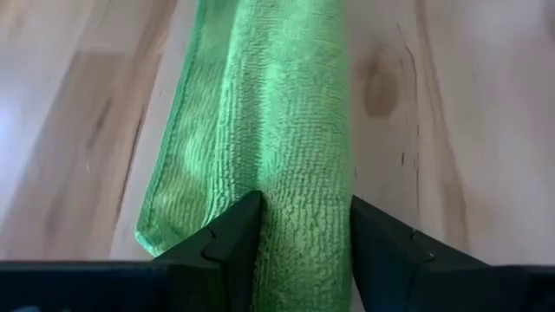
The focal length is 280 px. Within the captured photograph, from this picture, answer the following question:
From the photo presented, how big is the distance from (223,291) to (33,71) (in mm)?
173

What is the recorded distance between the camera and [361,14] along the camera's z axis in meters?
0.17

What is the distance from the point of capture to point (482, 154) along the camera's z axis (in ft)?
0.46

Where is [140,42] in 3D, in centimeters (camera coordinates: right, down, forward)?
(-8.0, -6.6, 16.0)

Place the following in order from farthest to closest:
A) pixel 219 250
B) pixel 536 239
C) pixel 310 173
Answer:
pixel 536 239 > pixel 310 173 > pixel 219 250

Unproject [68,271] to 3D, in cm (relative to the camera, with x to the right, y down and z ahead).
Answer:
(-2.6, 1.4, 3.4)

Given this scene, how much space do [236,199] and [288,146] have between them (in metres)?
0.03

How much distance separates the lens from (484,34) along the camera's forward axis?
0.16m

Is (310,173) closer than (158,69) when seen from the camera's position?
Yes

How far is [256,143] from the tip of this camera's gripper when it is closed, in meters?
0.03

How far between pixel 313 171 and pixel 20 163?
0.466 ft

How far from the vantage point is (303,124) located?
0.11 m

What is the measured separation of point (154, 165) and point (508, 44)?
8.12 inches

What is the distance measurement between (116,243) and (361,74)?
148 millimetres

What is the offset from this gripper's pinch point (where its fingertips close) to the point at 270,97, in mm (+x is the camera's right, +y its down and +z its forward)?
(-14, -44, 6)

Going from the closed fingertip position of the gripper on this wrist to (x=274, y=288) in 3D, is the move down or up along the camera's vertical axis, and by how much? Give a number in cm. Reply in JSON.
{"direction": "down", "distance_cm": 2.4}

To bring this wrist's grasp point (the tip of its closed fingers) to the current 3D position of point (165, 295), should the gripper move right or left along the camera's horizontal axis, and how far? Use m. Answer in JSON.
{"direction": "left", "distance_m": 0.025}

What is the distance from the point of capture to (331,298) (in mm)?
90

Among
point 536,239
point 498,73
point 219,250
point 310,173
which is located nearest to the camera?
point 219,250

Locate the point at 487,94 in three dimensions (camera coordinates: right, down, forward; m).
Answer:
(0.112, -0.035, 0.150)

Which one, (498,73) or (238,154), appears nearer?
(238,154)

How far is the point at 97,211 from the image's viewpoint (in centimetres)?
13.0

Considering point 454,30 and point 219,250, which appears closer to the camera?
point 219,250

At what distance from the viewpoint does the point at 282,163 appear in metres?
0.10

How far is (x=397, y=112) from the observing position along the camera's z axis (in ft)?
0.48

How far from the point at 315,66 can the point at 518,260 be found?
12.2 cm

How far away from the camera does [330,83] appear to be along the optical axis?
11.1 centimetres
